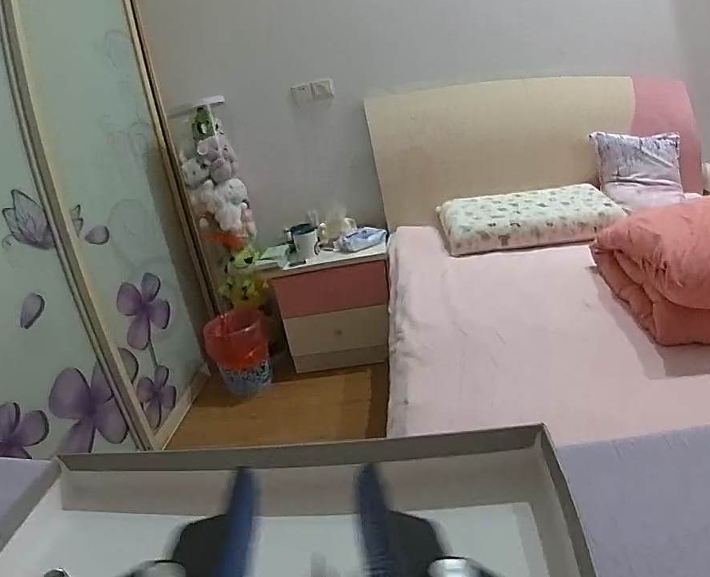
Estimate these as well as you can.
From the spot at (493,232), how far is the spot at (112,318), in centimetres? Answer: 130.2 centimetres
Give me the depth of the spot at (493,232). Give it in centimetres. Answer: 159.6 centimetres
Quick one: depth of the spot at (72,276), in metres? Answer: 1.352 metres
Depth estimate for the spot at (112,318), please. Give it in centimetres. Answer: 150.6 centimetres
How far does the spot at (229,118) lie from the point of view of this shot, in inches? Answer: 80.0 inches
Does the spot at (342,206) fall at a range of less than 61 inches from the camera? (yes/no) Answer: no
